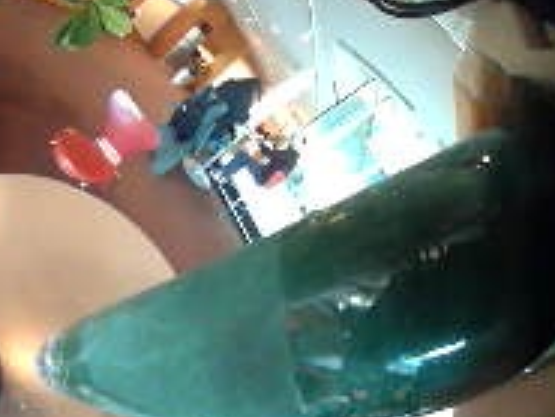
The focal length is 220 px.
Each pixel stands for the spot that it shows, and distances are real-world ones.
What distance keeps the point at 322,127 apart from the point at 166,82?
3.88 m

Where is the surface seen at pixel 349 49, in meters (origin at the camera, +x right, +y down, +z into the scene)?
(1.086, -2.178, 2.779)

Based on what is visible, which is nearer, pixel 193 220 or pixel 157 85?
pixel 193 220

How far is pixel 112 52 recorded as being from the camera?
10.507ft

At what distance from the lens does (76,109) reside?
1601 millimetres

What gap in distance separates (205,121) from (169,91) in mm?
3401

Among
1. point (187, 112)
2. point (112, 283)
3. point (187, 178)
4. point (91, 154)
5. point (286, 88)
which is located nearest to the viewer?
point (112, 283)

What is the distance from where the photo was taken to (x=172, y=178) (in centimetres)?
261.9

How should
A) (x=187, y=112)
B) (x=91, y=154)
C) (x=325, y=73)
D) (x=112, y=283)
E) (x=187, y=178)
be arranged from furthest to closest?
(x=325, y=73), (x=187, y=178), (x=187, y=112), (x=91, y=154), (x=112, y=283)

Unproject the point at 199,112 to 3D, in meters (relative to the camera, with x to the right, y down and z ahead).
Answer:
(-0.749, -1.006, 2.132)

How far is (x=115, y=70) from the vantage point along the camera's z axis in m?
2.83

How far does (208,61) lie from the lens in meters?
5.48

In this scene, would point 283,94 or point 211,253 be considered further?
point 283,94

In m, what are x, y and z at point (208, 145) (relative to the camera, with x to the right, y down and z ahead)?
(-0.761, -0.743, 2.471)

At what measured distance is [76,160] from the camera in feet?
2.98

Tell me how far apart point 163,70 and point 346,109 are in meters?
4.92

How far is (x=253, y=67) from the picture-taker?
572.2 centimetres

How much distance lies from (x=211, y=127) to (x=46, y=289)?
223.1 centimetres

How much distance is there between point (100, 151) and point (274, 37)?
4.93m

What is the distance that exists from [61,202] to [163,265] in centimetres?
39.6

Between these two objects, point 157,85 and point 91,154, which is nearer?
point 91,154

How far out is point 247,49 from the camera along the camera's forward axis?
5.48 meters

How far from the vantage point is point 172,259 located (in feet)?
5.76
